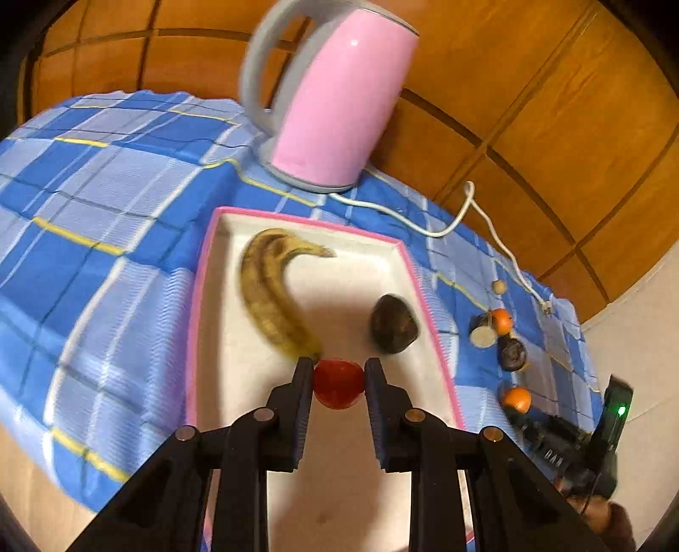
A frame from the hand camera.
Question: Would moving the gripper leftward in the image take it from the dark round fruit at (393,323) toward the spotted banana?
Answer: Yes.

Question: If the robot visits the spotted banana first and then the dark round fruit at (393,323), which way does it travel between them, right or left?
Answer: Right.

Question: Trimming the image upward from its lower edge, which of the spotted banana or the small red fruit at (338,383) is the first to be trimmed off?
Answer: The small red fruit.

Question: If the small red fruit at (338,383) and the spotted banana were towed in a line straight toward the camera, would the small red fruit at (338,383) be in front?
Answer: Yes.

